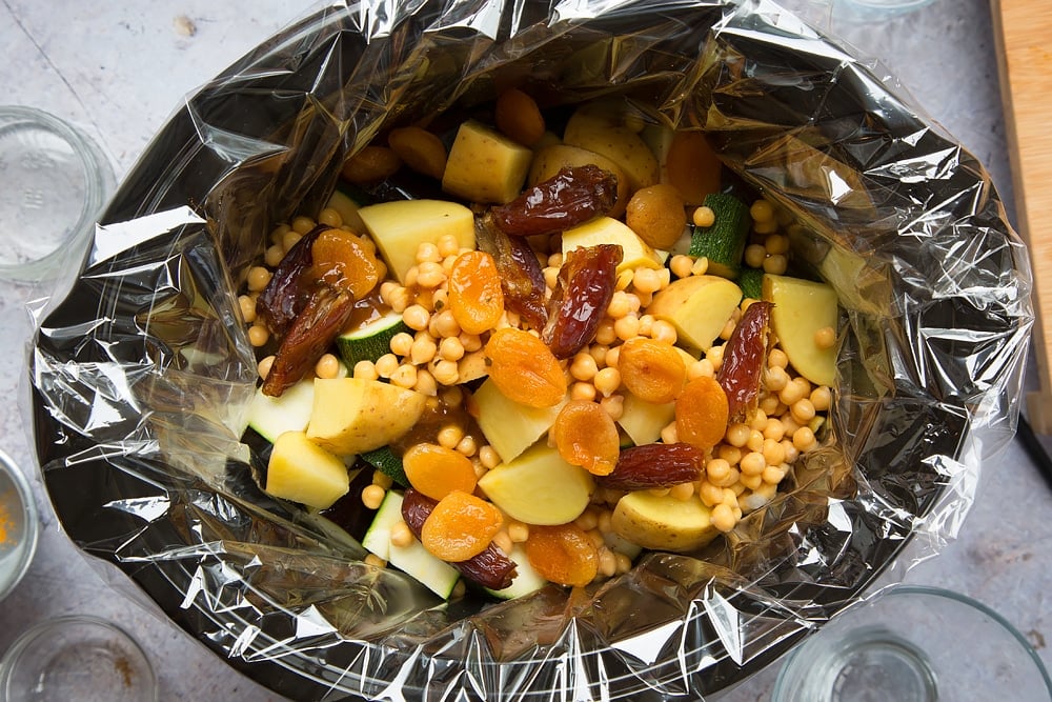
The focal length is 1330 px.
Looking at the diced potato seen at (361,414), how wide is it? [metres] Just the number. -> 0.030
Camera-to-dried apricot seen at (476,292) range? [metres] Just the number. -> 0.540
Among the dried apricot seen at (476,292) and the date seen at (559,202), which one is larger lengthwise? -> date
open gripper how much for the date seen at (559,202)? [metres] Just the number. -> 0.022
How long is the diced potato seen at (361,414) in reality? [metres] Just the number. -> 0.046
How far would I have to move to get from the date seen at (559,202) to the diced potato seen at (361,414) in a straight line? [metres] Just the number. -> 0.119
